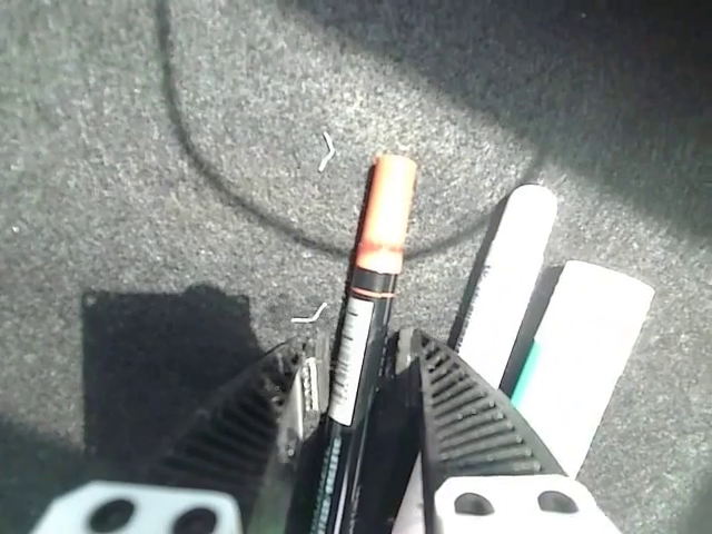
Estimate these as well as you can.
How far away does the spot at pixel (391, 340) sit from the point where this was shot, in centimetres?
12.9 cm

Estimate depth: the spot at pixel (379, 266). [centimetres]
12.1 cm

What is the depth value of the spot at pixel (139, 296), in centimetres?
12.2 cm

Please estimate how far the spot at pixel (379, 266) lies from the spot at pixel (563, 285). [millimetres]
47 mm

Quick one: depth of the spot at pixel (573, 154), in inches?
5.0 in

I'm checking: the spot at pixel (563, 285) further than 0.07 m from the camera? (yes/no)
yes

